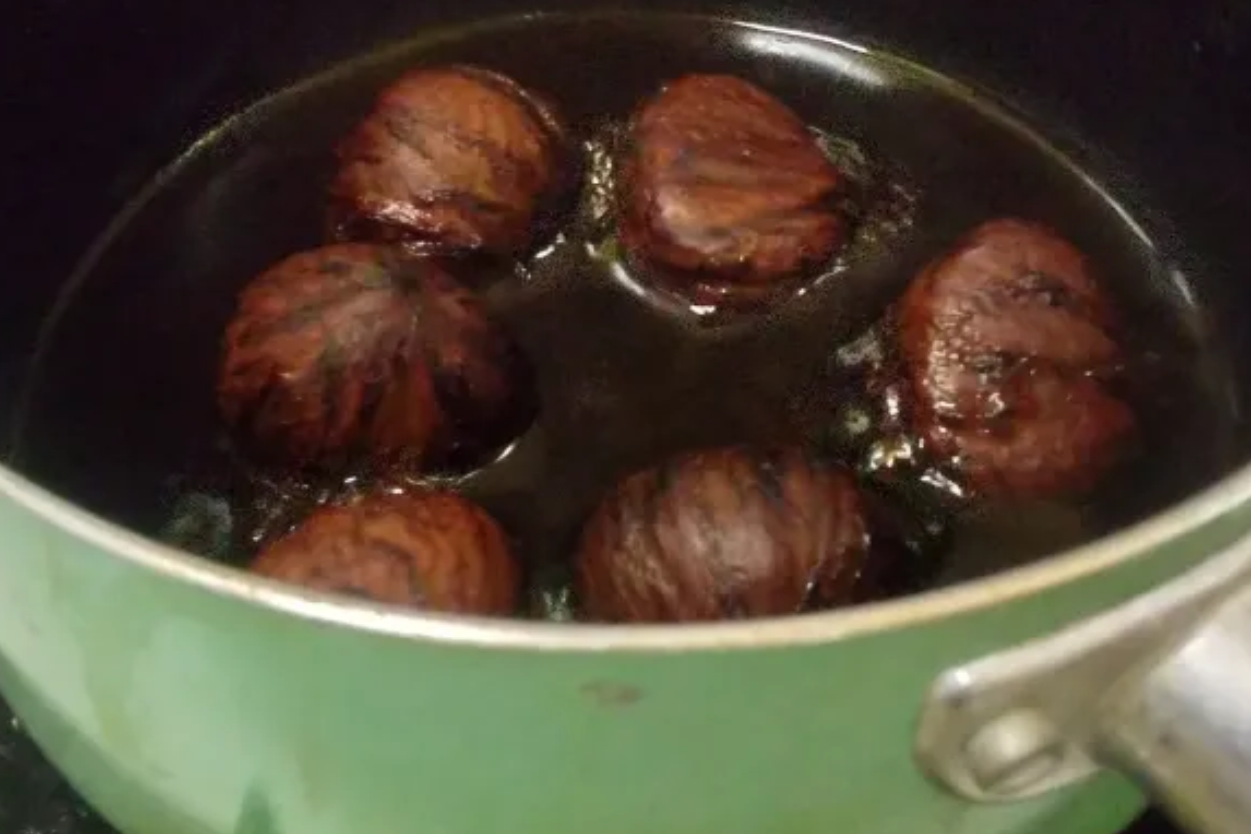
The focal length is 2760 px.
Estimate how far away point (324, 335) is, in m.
0.33
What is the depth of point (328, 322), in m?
0.33
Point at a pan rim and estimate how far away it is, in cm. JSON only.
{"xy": [651, 636], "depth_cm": 21.8}
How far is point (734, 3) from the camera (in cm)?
40.8
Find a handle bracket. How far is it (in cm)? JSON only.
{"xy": [1088, 660], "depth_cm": 22.9}
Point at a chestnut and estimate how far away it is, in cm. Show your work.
Position in the image: (367, 365)
Endpoints: (225, 348), (531, 387)
Size in the image = sqrt((531 - 225)^2 + (387 - 348)^2) = 308 px
Real size ≈ 3.6 cm
Distance from the camera = focal length * real size / size in the image = 2760 * 3.6 / 308 = 32.3 cm
